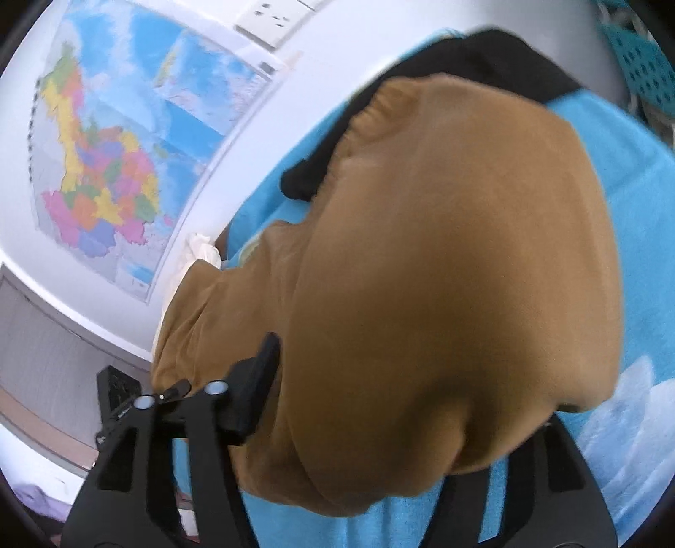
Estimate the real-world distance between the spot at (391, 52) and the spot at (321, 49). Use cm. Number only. 10.5
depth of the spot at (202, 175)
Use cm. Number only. 43.3
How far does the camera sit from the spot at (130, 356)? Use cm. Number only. 117.0
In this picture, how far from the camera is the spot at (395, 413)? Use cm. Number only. 5.5
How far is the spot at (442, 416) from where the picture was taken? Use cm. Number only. 4.9
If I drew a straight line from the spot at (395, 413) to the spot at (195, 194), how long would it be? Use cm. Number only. 55.6
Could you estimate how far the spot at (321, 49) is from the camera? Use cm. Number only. 28.2
